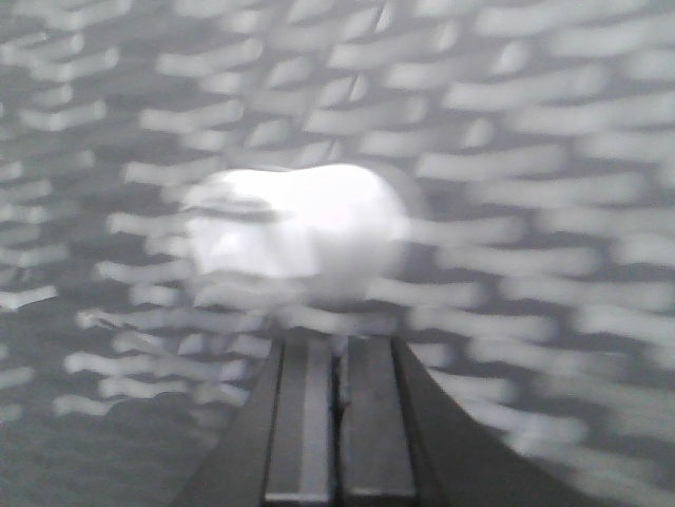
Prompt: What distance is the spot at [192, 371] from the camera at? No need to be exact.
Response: 19 cm from the camera.

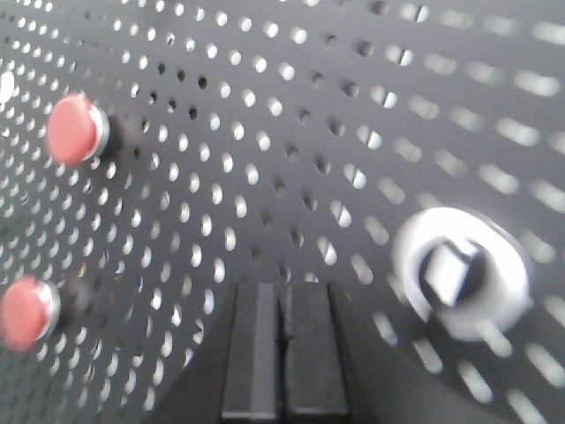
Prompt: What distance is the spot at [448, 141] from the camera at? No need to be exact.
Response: 16 cm from the camera.

